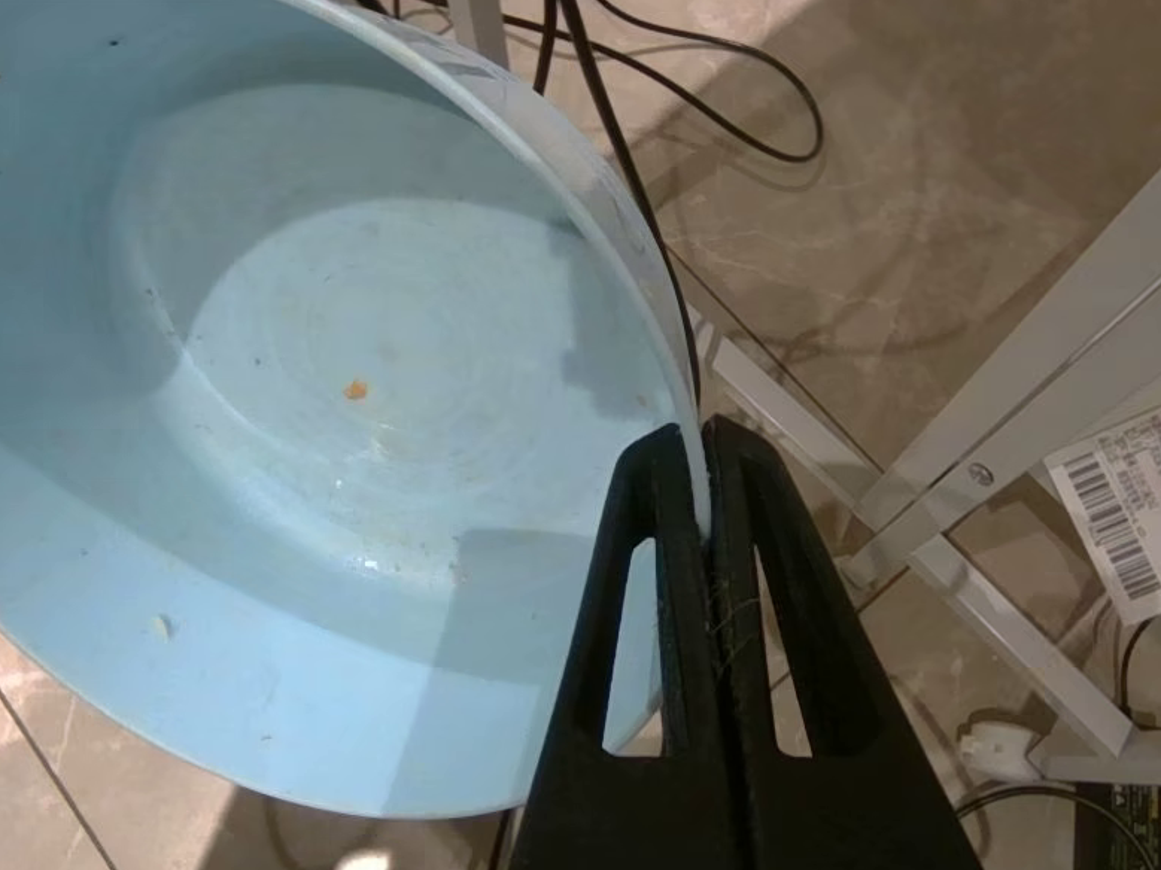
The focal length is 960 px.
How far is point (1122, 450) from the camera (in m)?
0.424
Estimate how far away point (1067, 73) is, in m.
0.831
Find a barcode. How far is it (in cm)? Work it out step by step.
Pixel: (1109, 528)
Edge pixels: (1074, 459), (1142, 597)
Span in pixels = sqrt((1142 - 1074)^2 + (597 - 459)^2) = 154 px
Actual span: about 6.7 cm
Depth = focal length * actual span / span in pixels = 960 * 6.7 / 154 = 41.8 cm
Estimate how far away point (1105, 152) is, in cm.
80.9
